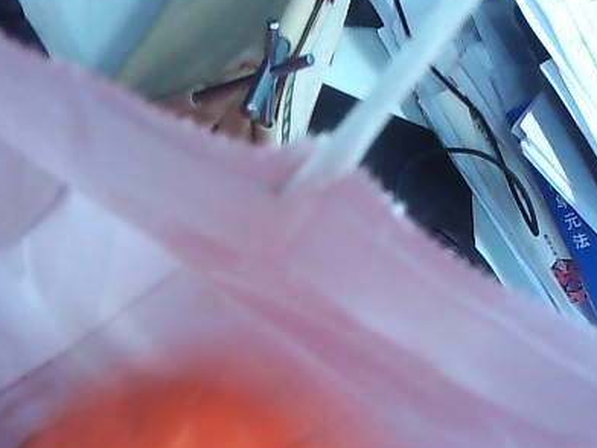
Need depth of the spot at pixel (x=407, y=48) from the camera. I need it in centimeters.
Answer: 56.5 centimeters.
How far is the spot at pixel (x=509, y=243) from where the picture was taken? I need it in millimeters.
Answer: 558 millimeters.
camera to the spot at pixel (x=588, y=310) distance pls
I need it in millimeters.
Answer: 539 millimeters.
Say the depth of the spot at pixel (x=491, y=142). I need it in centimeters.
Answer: 54.5 centimeters.
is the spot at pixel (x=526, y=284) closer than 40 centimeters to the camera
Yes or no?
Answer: No.
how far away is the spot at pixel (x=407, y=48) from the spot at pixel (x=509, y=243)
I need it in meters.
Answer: 0.179 meters.
